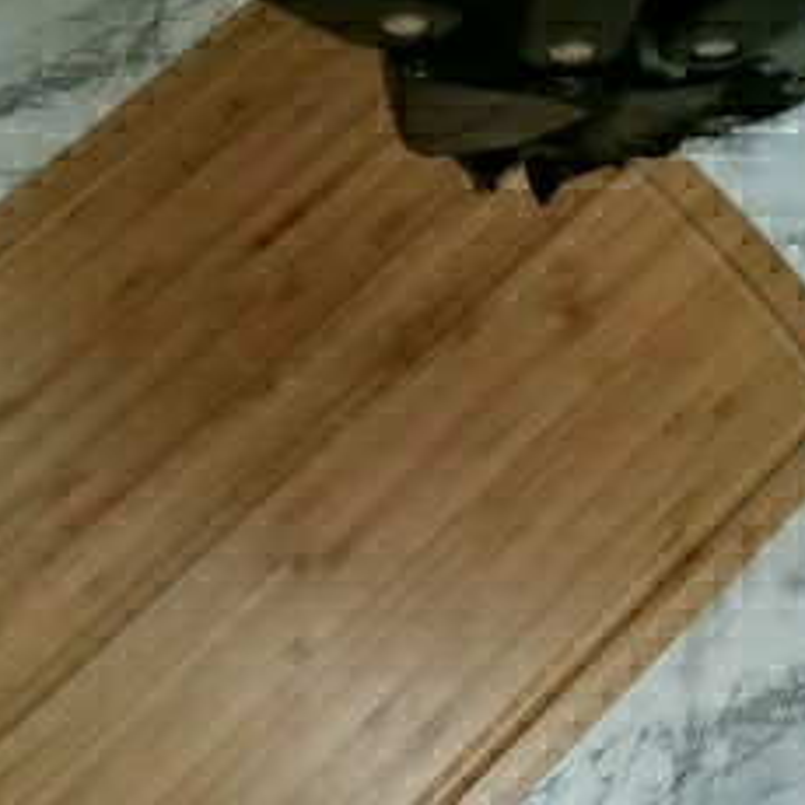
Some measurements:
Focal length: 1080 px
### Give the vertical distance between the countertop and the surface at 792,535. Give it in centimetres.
~0.0 centimeters

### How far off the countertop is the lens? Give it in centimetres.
~41.6 centimeters

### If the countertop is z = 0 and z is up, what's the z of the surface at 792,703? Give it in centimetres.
~0.0 centimeters

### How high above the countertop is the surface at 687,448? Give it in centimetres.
~2.0 centimeters

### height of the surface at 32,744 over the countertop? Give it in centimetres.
~1.9 centimeters

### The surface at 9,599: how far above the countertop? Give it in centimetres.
~2.0 centimeters

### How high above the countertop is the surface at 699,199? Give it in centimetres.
~1.9 centimeters

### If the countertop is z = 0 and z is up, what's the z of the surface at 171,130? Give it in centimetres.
~1.7 centimeters

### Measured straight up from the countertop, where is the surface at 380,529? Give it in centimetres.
~2.0 centimeters

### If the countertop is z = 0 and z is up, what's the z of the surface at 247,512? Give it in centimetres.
~2.1 centimeters

